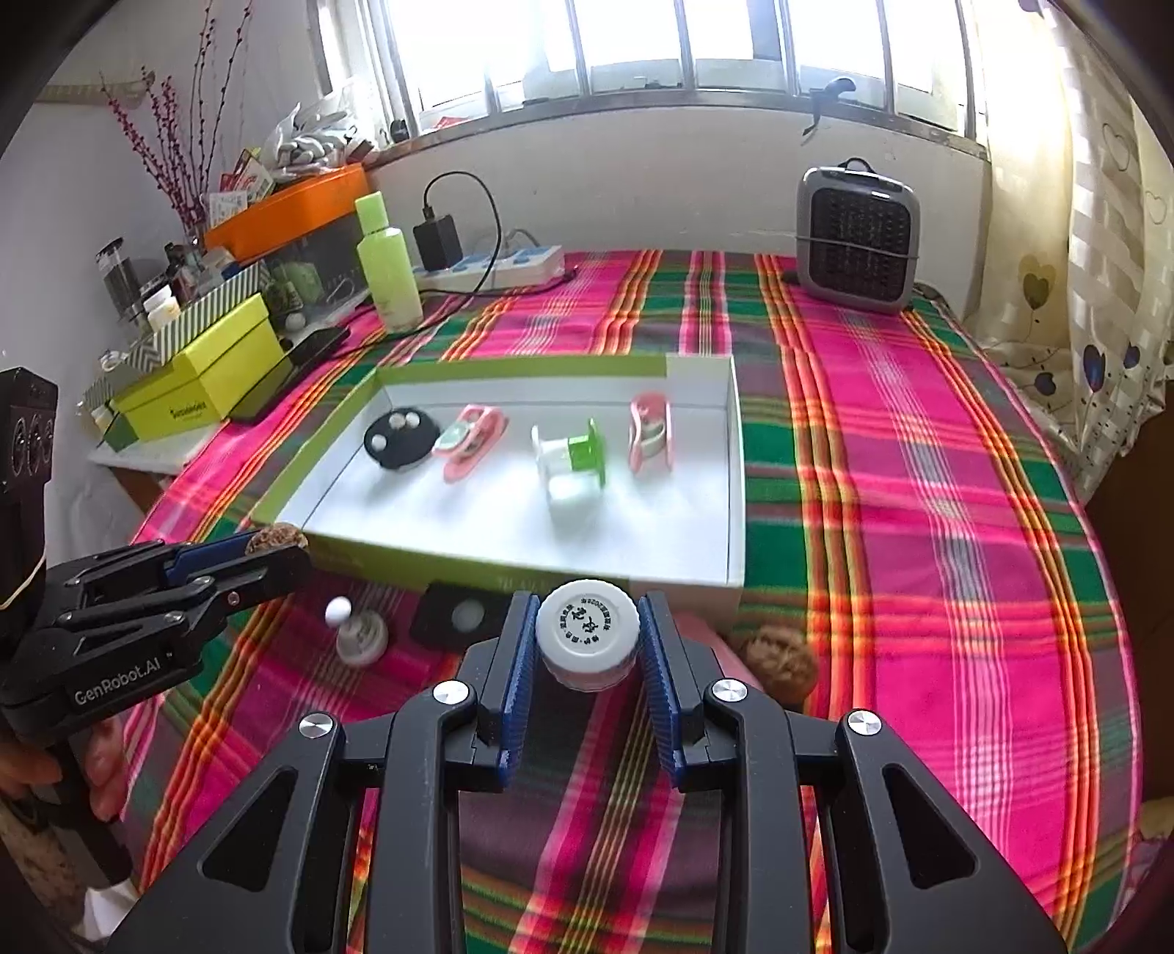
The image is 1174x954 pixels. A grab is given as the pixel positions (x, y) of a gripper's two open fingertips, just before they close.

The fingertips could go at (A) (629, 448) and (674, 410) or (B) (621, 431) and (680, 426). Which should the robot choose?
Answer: B

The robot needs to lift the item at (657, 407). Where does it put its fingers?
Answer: [[612, 442], [690, 437]]

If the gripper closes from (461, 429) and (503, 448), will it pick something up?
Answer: Yes

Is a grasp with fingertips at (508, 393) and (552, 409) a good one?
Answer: No

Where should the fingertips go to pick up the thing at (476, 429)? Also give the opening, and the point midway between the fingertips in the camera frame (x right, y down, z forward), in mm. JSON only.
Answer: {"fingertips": [[435, 483], [506, 414]], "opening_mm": 65, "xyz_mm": [-64, -27, 256]}

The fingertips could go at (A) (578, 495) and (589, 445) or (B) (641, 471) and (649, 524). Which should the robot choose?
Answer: A

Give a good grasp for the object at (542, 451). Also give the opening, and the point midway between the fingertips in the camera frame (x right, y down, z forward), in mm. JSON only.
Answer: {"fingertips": [[508, 457], [644, 482]], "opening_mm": 75, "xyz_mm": [-5, -12, 227]}

